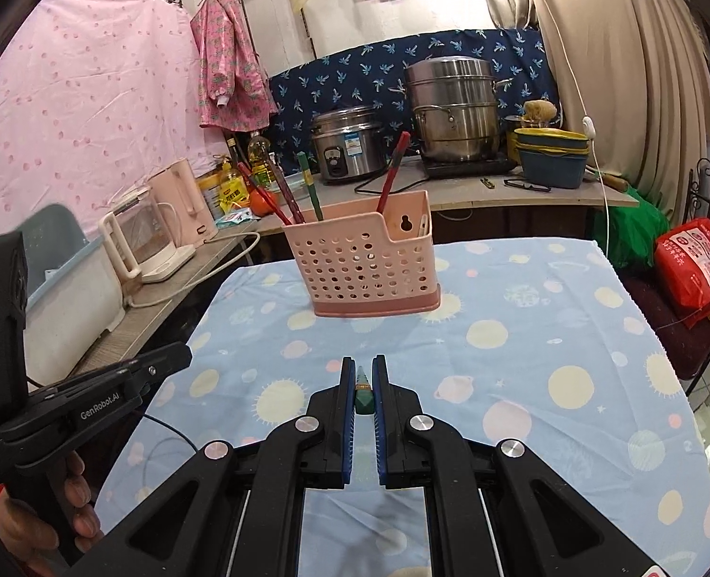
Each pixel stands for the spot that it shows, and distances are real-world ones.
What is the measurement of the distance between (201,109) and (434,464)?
1264mm

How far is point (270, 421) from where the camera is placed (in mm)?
289

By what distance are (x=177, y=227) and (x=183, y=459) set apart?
2.004 feet

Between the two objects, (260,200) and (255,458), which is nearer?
(255,458)

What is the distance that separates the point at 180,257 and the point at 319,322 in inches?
16.91

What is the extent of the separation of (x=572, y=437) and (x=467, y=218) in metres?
0.634

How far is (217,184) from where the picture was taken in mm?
911

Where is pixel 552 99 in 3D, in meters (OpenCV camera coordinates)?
(0.714, -0.703, 0.721)

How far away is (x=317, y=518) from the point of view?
0.189 m

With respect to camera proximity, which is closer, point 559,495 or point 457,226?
point 559,495

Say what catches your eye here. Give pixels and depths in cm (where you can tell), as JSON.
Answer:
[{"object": "green chopstick", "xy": [363, 393], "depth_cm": 11.1}, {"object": "pink perforated holder", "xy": [363, 269], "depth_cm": 36.6}, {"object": "red bag", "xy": [695, 264]}, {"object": "kettle", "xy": [141, 241], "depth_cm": 56.1}]

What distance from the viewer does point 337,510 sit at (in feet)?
0.634

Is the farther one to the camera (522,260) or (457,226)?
(457,226)

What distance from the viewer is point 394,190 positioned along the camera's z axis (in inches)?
30.90

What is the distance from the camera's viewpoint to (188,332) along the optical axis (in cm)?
64.7

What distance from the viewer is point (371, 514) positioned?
0.604ft

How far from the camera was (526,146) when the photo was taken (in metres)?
0.585

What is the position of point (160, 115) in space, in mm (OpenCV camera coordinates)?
(-729, -646, 767)
